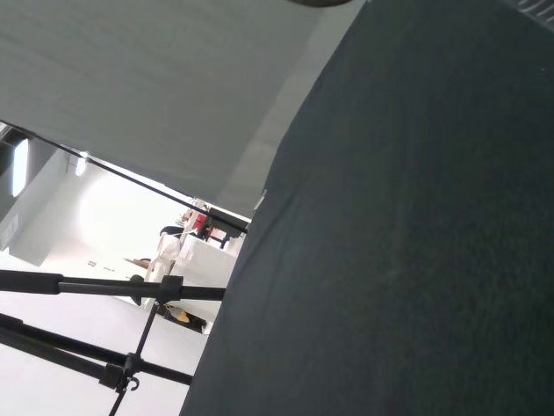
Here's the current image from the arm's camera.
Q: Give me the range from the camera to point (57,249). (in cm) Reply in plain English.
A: Looking through the camera, point (57,249) is about 703.5 centimeters away.
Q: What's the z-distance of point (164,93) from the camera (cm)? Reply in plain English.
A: The z-distance from the camera to point (164,93) is 183.7 centimeters.
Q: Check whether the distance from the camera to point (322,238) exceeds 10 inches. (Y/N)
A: Y
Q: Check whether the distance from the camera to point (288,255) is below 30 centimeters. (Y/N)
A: N
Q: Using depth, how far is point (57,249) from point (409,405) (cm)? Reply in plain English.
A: Point (57,249) and point (409,405) sit about 745.0 centimeters from each other.
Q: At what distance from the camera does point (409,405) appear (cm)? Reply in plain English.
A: The z-distance from the camera to point (409,405) is 18.8 centimeters.
